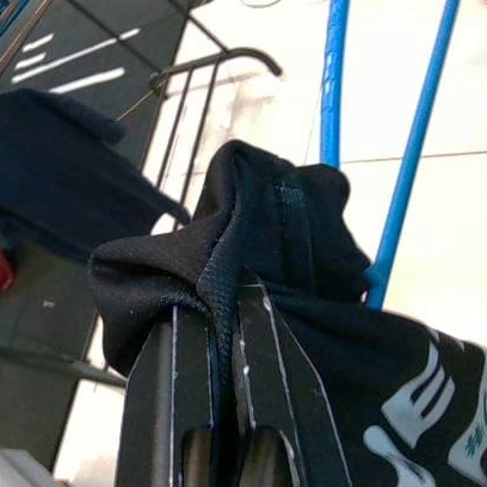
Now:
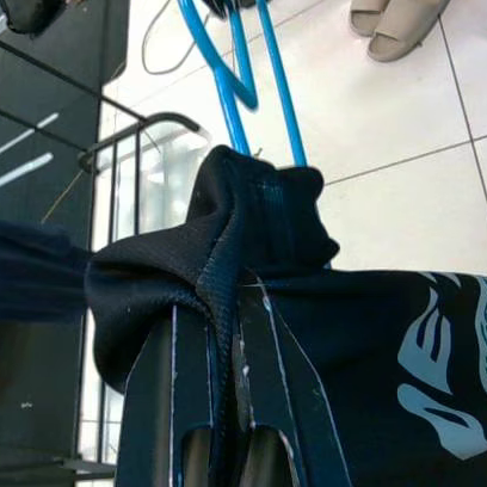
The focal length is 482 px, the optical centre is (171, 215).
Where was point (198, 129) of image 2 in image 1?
[280, 73]
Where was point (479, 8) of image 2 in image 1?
out of view
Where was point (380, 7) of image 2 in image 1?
out of view
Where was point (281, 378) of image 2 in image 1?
on the gripper
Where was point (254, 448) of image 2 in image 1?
on the gripper
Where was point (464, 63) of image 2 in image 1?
out of view
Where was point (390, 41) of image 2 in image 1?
out of view
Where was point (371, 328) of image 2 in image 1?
on the gripper
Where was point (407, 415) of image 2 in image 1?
on the gripper
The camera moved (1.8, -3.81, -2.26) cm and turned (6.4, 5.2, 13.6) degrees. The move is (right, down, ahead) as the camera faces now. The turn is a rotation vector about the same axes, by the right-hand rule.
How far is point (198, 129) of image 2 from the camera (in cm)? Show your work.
In image 1: (280, 73)
Lens distortion: small
With the camera's turn undone = (280, 73) rotated by (-6.4, -5.2, -13.6) degrees = (204, 115)
Parallax in y = 115 - 129 = -14 px
Pixels from centre = 115 - 215 = -100 px
Depth = (focal length * move down - pixels from centre * move ahead) / parallax = (482 * (-3.81) - (-100) * (-2.26)) / (-14) = (-1836.42 - 226) / (-14) = -2062.42 / (-14) = 147.3 cm
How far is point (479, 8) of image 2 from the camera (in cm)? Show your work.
In image 1: out of view, so can't triangulate
Estimated depth ~ 101.8 cm
